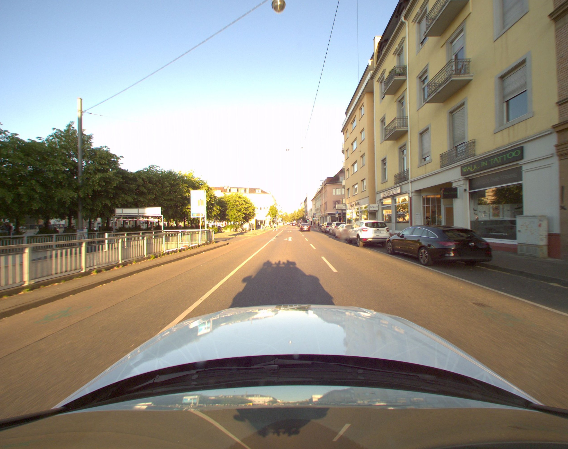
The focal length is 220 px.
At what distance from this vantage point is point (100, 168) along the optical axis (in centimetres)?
1703

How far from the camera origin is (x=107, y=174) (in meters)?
16.9

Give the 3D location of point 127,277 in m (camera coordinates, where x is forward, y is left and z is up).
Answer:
(6.87, 4.77, -1.60)

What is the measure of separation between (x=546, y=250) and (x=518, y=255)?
2.41 feet

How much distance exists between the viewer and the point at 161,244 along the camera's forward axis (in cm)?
1045

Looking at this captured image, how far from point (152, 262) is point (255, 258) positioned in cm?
405

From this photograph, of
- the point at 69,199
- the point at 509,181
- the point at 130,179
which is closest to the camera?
the point at 509,181

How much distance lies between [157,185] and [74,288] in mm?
19763

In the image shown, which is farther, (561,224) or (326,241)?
(326,241)

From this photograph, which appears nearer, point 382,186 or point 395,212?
point 395,212

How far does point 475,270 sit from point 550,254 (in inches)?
139

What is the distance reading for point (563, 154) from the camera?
22.7 feet

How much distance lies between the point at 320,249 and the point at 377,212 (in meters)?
15.8

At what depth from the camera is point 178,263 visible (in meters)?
9.12

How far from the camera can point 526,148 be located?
26.6 feet

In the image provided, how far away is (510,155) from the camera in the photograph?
8.60 m

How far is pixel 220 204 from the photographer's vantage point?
37.8 metres

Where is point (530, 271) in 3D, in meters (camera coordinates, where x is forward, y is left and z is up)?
(5.89, -6.87, -1.28)

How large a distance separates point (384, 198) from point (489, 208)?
10.9 metres

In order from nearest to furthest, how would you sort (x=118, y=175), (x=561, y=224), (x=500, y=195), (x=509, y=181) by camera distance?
(x=561, y=224) < (x=509, y=181) < (x=500, y=195) < (x=118, y=175)

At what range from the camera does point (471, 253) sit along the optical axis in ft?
21.4

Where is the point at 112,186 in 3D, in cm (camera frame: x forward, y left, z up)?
(1731, 1326, 293)
